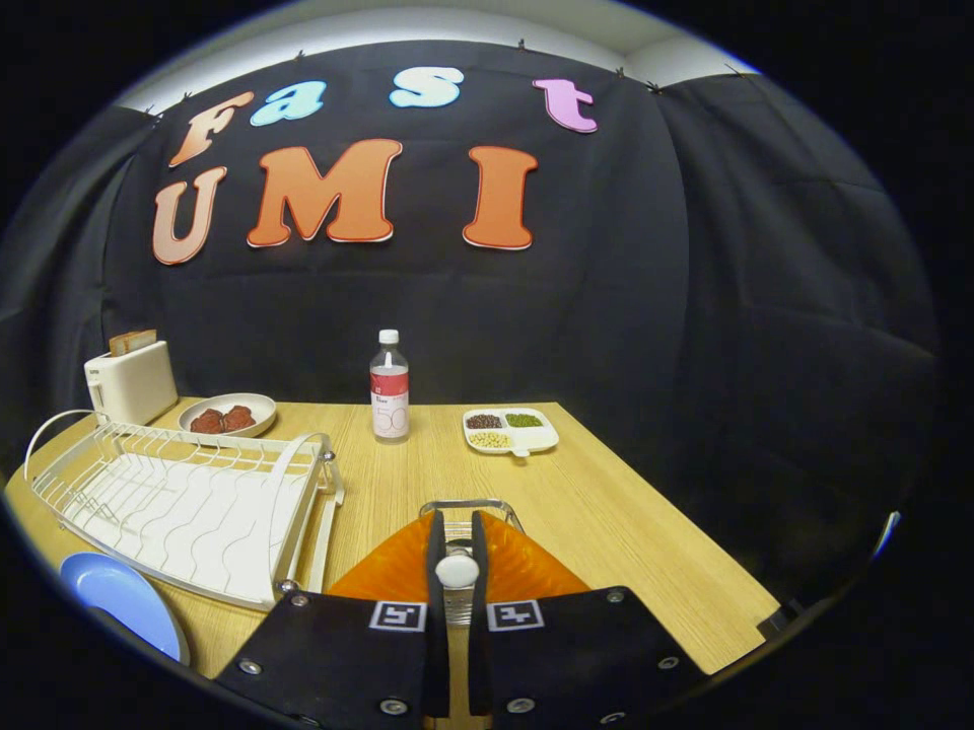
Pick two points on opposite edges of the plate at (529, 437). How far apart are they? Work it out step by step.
Physical span ≈ 14.9 cm
Opposite edges: (464, 432), (556, 432)
Apparent span = 556 - 464 = 92 px
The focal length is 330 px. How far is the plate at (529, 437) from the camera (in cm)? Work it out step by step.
Depth = focal length · physical span / apparent span = 330 · 14.9 / 92 = 53.4 cm
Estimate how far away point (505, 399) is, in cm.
78.8
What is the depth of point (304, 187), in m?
0.572
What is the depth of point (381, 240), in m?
0.642
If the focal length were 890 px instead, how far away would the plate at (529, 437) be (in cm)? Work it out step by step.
Depth = focal length · physical span / apparent span = 890 · 14.9 / 92 = 144.1 cm
